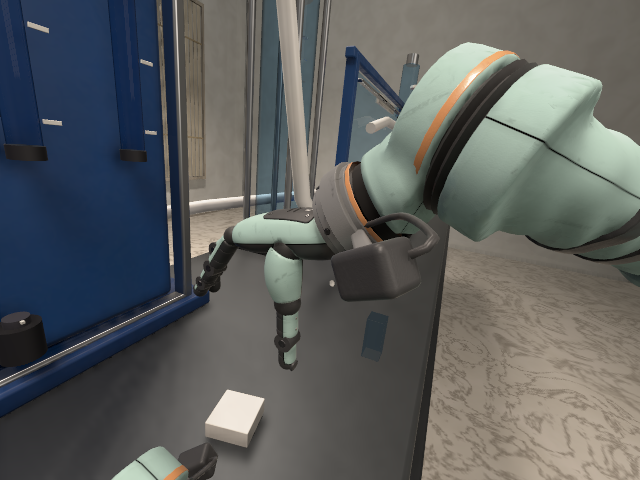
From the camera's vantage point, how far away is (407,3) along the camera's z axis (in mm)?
4694

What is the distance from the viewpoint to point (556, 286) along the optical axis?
3.925 metres

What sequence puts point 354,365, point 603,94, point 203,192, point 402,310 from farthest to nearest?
point 203,192 → point 603,94 → point 402,310 → point 354,365

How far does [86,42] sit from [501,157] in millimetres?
853

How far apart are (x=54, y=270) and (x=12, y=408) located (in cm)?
27.0

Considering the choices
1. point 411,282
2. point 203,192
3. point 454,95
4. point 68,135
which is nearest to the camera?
point 411,282

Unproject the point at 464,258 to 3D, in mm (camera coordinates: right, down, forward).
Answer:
(2278, 292, 4714)

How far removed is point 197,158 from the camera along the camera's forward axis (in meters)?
5.275

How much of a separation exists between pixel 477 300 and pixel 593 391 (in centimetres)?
128.8

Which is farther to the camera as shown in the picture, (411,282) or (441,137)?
(441,137)

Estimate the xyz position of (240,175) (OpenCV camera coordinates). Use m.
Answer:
(-1.761, -1.429, 6.625)

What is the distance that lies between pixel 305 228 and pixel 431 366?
91.1cm

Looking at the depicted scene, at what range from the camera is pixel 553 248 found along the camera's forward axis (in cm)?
18.1

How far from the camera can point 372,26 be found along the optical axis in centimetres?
496.6

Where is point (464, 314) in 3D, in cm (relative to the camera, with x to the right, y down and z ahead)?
(142.3, 73.4, 294.5)

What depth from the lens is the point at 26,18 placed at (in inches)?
21.24

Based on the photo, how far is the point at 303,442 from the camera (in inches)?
22.79

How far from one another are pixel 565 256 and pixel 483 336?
3.141 m

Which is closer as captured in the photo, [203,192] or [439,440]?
[439,440]

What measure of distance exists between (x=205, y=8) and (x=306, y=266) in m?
5.608

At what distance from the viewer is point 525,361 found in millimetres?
2312

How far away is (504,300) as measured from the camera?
335.0 centimetres

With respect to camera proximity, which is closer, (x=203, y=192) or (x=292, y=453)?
(x=292, y=453)
